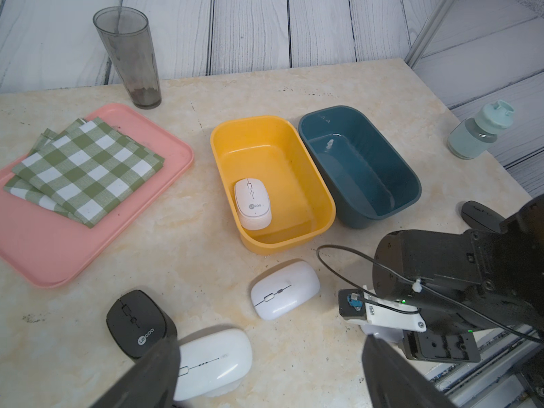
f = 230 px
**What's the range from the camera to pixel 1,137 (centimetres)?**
38

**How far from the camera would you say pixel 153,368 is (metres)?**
0.07

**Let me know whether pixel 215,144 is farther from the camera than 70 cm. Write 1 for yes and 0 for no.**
0

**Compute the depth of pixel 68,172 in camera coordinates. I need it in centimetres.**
35

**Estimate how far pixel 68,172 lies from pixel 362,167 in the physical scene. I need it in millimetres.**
534

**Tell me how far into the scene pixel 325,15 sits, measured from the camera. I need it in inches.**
24

